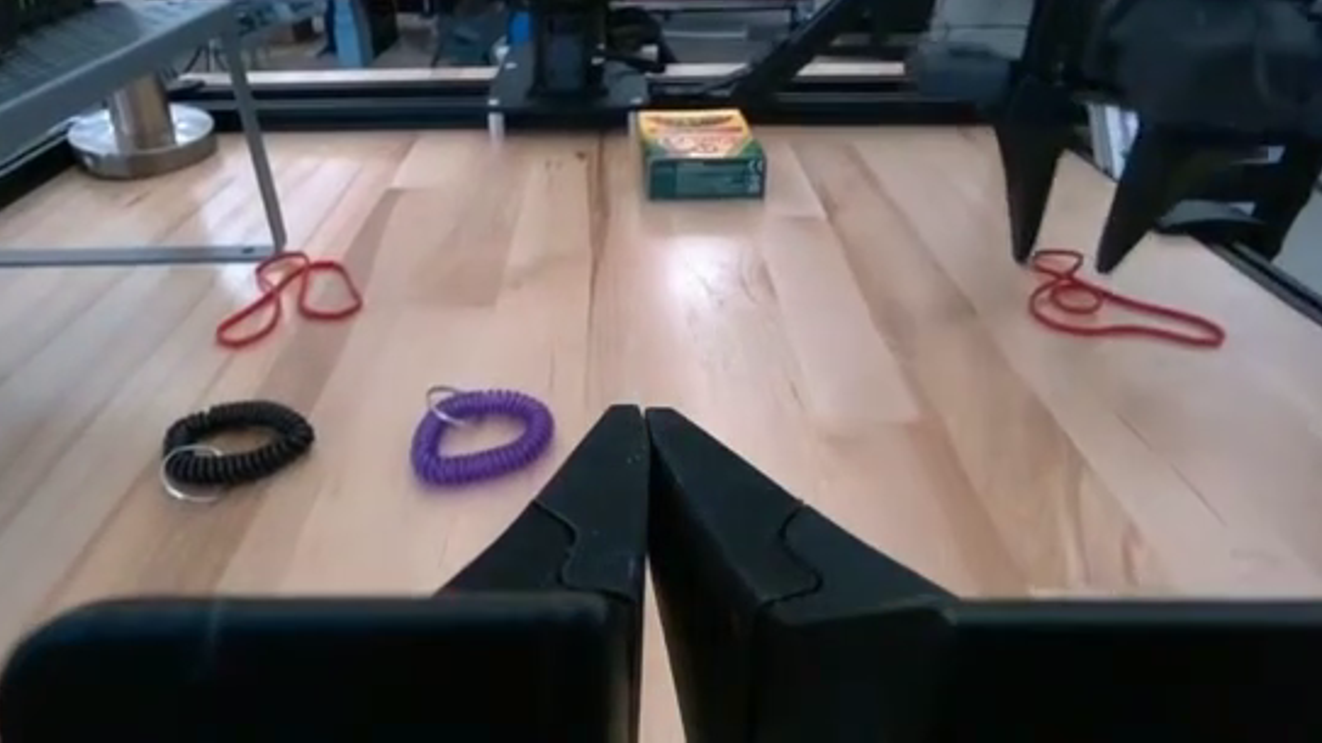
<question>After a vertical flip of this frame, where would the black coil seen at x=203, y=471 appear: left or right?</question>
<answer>left</answer>
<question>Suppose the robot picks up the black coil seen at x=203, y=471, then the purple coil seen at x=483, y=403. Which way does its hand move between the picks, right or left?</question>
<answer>right</answer>
